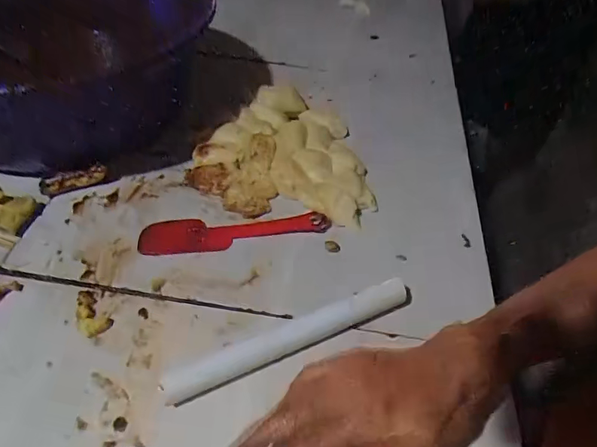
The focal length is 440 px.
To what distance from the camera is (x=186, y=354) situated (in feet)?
1.28

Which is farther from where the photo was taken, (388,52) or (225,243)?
(388,52)

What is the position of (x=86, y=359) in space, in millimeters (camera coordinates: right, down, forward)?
(-182, 117, 380)

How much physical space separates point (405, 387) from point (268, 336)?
0.16 meters

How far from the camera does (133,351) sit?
389 mm

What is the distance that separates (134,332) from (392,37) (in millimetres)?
607

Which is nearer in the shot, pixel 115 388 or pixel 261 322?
pixel 115 388

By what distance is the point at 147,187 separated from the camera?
53.6cm

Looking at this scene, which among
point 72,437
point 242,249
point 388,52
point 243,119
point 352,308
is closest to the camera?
point 72,437

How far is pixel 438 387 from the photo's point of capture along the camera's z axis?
28.3cm

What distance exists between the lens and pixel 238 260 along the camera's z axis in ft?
1.51

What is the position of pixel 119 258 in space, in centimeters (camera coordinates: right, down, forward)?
(-18.6, 3.6, 45.9)

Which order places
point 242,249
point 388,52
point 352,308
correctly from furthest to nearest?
point 388,52
point 242,249
point 352,308

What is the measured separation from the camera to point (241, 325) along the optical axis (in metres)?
0.42

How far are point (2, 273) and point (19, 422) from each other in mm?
143

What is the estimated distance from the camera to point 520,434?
349mm

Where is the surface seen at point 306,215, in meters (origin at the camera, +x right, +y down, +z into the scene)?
(0.009, -0.009, 0.506)

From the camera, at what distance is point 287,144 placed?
573 mm

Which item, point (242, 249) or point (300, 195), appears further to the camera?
point (300, 195)

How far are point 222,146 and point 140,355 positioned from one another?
28.0 cm

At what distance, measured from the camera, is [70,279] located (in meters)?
0.44

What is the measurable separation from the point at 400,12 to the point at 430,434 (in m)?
0.59

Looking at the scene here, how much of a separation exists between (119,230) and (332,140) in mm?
299
